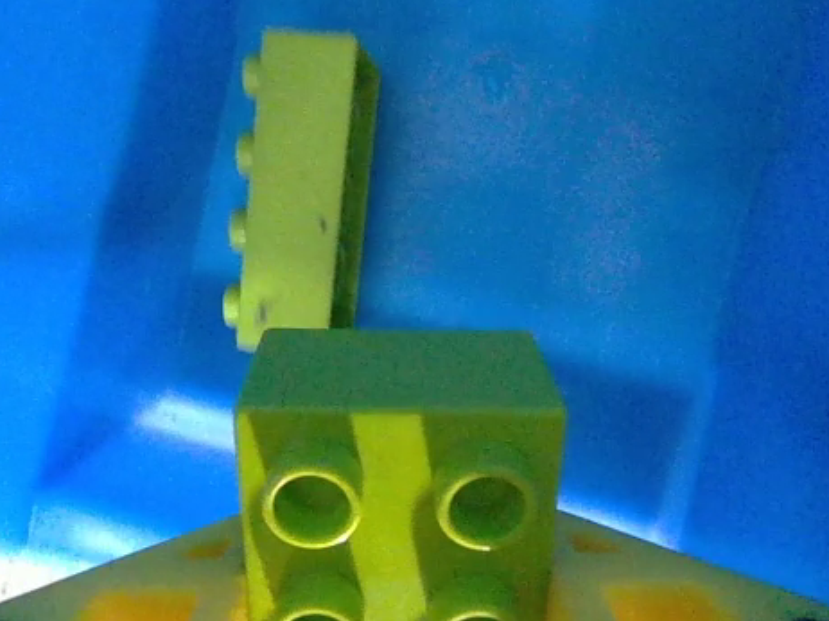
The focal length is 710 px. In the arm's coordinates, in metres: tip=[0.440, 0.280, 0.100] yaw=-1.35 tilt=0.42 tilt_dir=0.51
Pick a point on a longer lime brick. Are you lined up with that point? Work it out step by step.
Longer lime brick: pixel (302, 192)
Where the gripper would land: (395, 548)
Error right in the image ≈ -0.025 m
Error up in the image ≈ 0.051 m
Image right, in the arm's axes = (cos(yaw), sin(yaw)) = (cos(-1.35), sin(-1.35)) = (0.219, -0.976)
Image up, in the arm's axes = (-sin(yaw), cos(yaw)) = (0.976, 0.219)
Move = error right × image right + error up × image up = -0.025 × (0.219, -0.976) + 0.051 × (0.976, 0.219) = (0.044, 0.036) m
New position = tip + move = (0.440, 0.280) + (0.044, 0.036) = (0.484, 0.316) m
Distance to move = √(0.044² + 0.036²) = 0.057 m
Lined up (within 0.02 m)? 0.057 ≥ 0.02, so no
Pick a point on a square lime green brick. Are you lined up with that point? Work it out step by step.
Square lime green brick: pixel (401, 516)
Where the gripper would land: (395, 548)
Error right in the image ≈ 0.004 m
Error up in the image ≈ 0.013 m
Image right, in the arm's axes = (cos(yaw), sin(yaw)) = (cos(-1.35), sin(-1.35)) = (0.219, -0.976)
Image up, in the arm's axes = (-sin(yaw), cos(yaw)) = (0.976, 0.219)
Move = error right × image right + error up × image up = 0.004 × (0.219, -0.976) + 0.013 × (0.976, 0.219) = (0.014, -0.001) m
New position = tip + move = (0.440, 0.280) + (0.014, -0.001) = (0.454, 0.279) m
Distance to move = √(0.014² + (-0.001)²) = 0.014 m
Lined up (within 0.02 m)? 0.014 < 0.02, so yes
